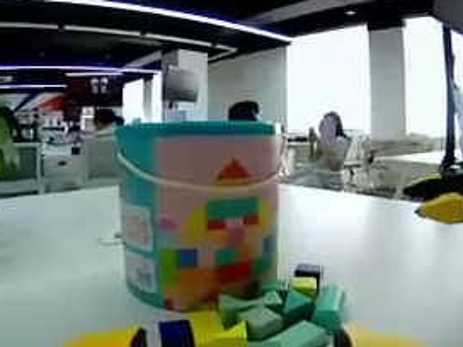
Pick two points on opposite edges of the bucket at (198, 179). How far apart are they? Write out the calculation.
True size ≈ 17.1 cm
Opposite edges: (122, 219), (277, 211)
Apparent size = √((277 - 122)² + (219 - 211)²) = 155 px
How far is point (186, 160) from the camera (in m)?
0.345
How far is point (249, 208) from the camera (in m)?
0.368
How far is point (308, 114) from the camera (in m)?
5.572
